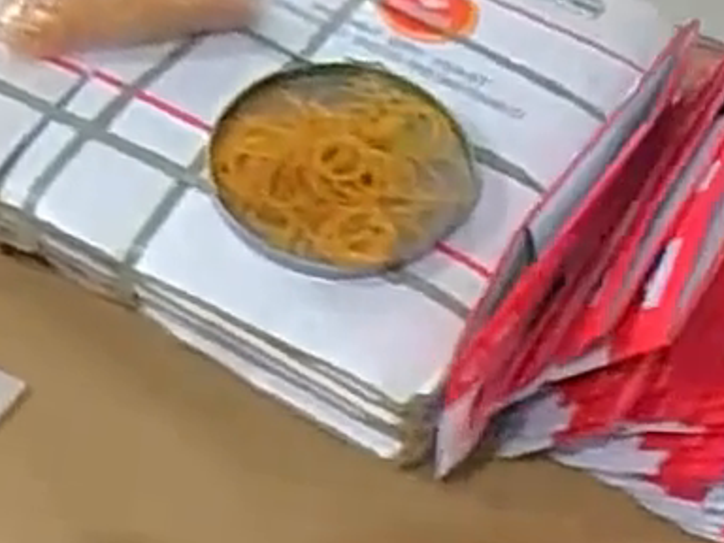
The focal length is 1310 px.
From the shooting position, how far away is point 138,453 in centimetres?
83.0

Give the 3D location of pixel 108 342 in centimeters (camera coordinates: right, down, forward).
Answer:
(-16.3, 4.6, 85.8)

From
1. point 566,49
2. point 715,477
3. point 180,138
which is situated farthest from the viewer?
point 566,49

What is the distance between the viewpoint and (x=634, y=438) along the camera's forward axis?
0.780 metres

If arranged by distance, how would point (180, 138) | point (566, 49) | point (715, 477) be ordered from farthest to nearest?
point (566, 49)
point (180, 138)
point (715, 477)

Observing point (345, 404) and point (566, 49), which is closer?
point (345, 404)

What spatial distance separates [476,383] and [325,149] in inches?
7.56

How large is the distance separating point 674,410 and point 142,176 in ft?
1.177

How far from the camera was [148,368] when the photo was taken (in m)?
0.853

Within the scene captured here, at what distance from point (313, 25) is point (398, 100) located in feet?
0.324

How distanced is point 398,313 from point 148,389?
182 millimetres

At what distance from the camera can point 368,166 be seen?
0.821m

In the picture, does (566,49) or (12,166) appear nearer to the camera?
(12,166)

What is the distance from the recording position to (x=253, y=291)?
0.796m

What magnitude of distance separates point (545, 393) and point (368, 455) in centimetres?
12.1

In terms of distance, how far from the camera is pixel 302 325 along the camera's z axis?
78.4 cm

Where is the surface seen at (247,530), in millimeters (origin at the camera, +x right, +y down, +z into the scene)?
(-71, 162, 814)

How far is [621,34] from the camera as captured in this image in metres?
0.958

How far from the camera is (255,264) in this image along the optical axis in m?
0.806

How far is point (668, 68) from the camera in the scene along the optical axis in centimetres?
83.7

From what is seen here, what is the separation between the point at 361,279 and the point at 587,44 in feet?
0.925

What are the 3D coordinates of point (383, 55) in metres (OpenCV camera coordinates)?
(0.016, -0.149, 0.915)
